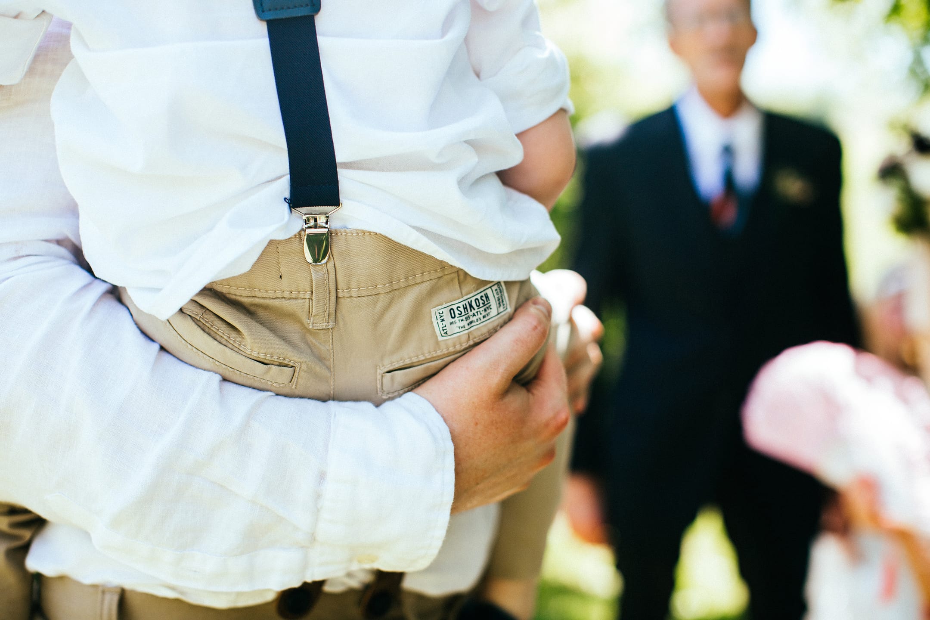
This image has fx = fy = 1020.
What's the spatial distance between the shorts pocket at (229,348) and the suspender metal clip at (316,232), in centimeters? 7.8 centimeters
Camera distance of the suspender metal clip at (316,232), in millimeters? 524 millimeters
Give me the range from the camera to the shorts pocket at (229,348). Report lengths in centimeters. 53.7 centimeters
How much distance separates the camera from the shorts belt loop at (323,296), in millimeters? 539 millimeters
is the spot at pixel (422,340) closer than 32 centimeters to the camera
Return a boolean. False
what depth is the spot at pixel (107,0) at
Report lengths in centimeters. 49.1 centimeters
